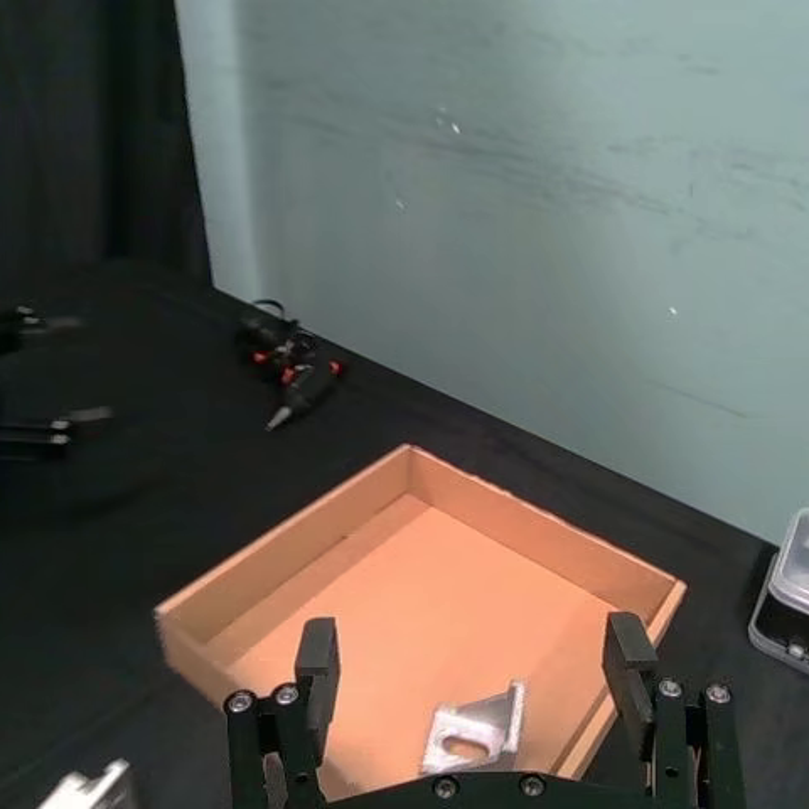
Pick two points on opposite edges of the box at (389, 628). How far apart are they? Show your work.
Real span ~ 20.3 cm
Edges: (241, 551), (601, 739)
Apparent span = sqrt((601 - 241)**2 + (739 - 551)**2) = 406 px
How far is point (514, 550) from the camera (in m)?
0.435
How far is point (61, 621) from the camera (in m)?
0.363
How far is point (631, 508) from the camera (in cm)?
48.6
